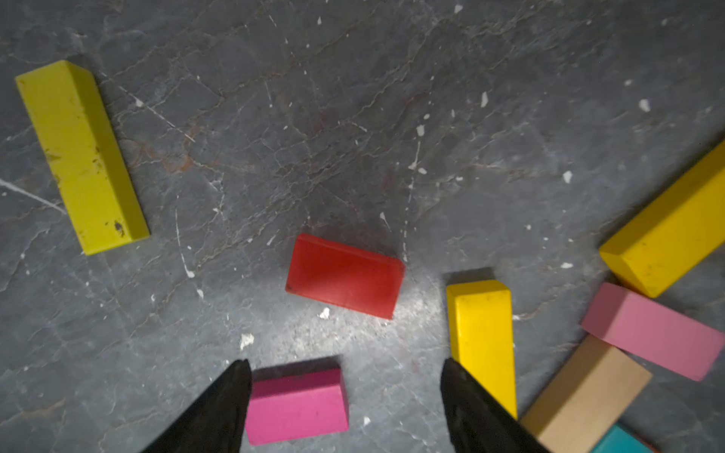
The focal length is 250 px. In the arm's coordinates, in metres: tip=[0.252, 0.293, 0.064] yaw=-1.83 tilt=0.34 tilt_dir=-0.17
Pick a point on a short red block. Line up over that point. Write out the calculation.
Short red block: pixel (348, 277)
Where the gripper would land: (355, 315)
Error right in the picture ≈ -0.004 m
Error up in the picture ≈ 0.020 m
Picture right, in the arm's axes = (cos(yaw), sin(yaw)) = (cos(-1.83), sin(-1.83)) = (-0.256, -0.967)
Picture up, in the arm's axes = (-sin(yaw), cos(yaw)) = (0.967, -0.256)
Move = error right * picture right + error up * picture up = -0.004 * (-0.256, -0.967) + 0.020 * (0.967, -0.256) = (0.020, -0.001) m
Target = tip + move = (0.252, 0.293) + (0.020, -0.001) = (0.272, 0.292) m
Length of the move = sqrt(0.020^2 + (-0.001)^2) = 0.02002 m
Already lined up (within 0.02 m)? 0.02002 >= 0.02, so no
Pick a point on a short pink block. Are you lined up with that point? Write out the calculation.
Short pink block: pixel (625, 318)
Where the gripper would land: (355, 315)
Error right in the picture ≈ 0.145 m
Error up in the picture ≈ 0.000 m
Picture right, in the arm's axes = (cos(yaw), sin(yaw)) = (cos(-1.83), sin(-1.83)) = (-0.256, -0.967)
Picture up, in the arm's axes = (-sin(yaw), cos(yaw)) = (0.967, -0.256)
Move = error right * picture right + error up * picture up = 0.145 * (-0.256, -0.967) + 0.000 * (0.967, -0.256) = (-0.037, -0.140) m
Target = tip + move = (0.252, 0.293) + (-0.037, -0.140) = (0.215, 0.153) m
Length of the move = sqrt((-0.037)^2 + (-0.140)^2) = 0.145 m
Lined up (within 0.02 m)? 0.145 >= 0.02, so no
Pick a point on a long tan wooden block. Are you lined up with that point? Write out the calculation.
Long tan wooden block: pixel (580, 404)
Where the gripper would land: (355, 315)
Error right in the picture ≈ 0.128 m
Error up in the picture ≈ -0.049 m
Picture right, in the arm's axes = (cos(yaw), sin(yaw)) = (cos(-1.83), sin(-1.83)) = (-0.256, -0.967)
Picture up, in the arm's axes = (-sin(yaw), cos(yaw)) = (0.967, -0.256)
Move = error right * picture right + error up * picture up = 0.128 * (-0.256, -0.967) + (-0.049) * (0.967, -0.256) = (-0.080, -0.111) m
Target = tip + move = (0.252, 0.293) + (-0.080, -0.111) = (0.172, 0.182) m
Length of the move = sqrt((-0.080)^2 + (-0.111)^2) = 0.137 m
Lined up (within 0.02 m)? 0.137 >= 0.02, so no
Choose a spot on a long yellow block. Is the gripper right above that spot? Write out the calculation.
Long yellow block: pixel (59, 90)
Where the gripper would land: (355, 315)
Error right in the picture ≈ -0.148 m
Error up in the picture ≈ 0.108 m
Picture right, in the arm's axes = (cos(yaw), sin(yaw)) = (cos(-1.83), sin(-1.83)) = (-0.256, -0.967)
Picture up, in the arm's axes = (-sin(yaw), cos(yaw)) = (0.967, -0.256)
Move = error right * picture right + error up * picture up = -0.148 * (-0.256, -0.967) + 0.108 * (0.967, -0.256) = (0.142, 0.115) m
Target = tip + move = (0.252, 0.293) + (0.142, 0.115) = (0.394, 0.408) m
Length of the move = sqrt(0.142^2 + 0.115^2) = 0.183 m
Lined up (within 0.02 m)? 0.183 >= 0.02, so no
